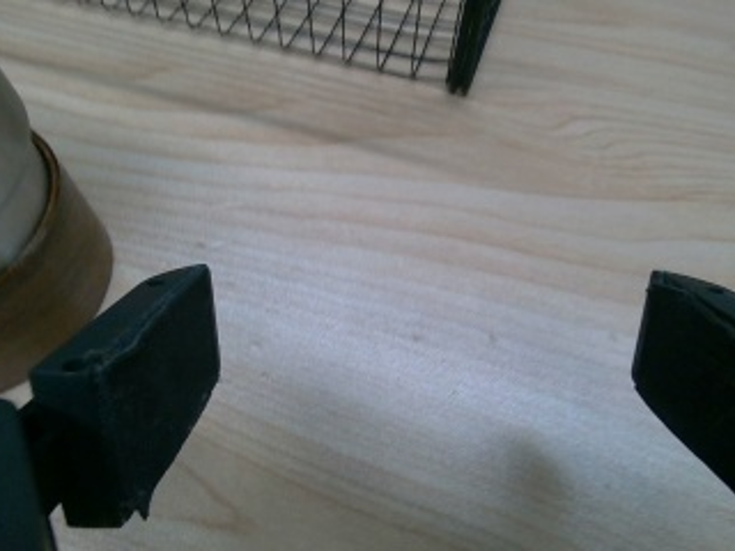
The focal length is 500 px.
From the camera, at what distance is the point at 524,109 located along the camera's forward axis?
18.2 cm

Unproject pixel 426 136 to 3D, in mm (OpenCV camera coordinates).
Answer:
(21, -49, 174)

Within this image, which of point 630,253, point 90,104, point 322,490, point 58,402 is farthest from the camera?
point 90,104

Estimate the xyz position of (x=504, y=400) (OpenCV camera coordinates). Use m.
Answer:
(0.035, 0.032, 0.125)

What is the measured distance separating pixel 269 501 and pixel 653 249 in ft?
0.425

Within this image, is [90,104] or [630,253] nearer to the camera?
[630,253]

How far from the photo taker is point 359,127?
0.176 meters

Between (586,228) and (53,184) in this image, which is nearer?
(53,184)

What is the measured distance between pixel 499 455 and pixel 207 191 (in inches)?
4.56

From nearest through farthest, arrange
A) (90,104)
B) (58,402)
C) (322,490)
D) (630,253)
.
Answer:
(58,402), (322,490), (630,253), (90,104)

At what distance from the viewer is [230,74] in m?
0.191

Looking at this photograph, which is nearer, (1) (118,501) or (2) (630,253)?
(1) (118,501)

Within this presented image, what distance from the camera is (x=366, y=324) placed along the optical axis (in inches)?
5.35

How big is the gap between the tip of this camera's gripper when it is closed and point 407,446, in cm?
3.5

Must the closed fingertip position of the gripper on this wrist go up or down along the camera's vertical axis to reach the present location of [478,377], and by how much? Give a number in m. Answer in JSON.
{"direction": "down", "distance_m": 0.020}

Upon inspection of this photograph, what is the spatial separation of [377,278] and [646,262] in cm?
8.1

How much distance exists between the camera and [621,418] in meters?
0.122

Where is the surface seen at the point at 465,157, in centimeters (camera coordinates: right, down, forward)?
(3.3, -4.0, 16.9)

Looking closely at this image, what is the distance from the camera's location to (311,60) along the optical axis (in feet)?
0.642

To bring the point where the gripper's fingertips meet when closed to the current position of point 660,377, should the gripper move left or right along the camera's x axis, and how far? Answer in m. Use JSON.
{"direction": "right", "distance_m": 0.037}

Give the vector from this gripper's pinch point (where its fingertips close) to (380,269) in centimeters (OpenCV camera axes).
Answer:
(-0.9, -0.8, 3.3)

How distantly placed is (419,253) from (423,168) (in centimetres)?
3.4

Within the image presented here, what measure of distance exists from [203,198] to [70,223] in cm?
4.2

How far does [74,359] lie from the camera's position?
62 mm

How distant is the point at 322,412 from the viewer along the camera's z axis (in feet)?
0.405

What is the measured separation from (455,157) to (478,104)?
29 mm

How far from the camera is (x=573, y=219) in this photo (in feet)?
0.510
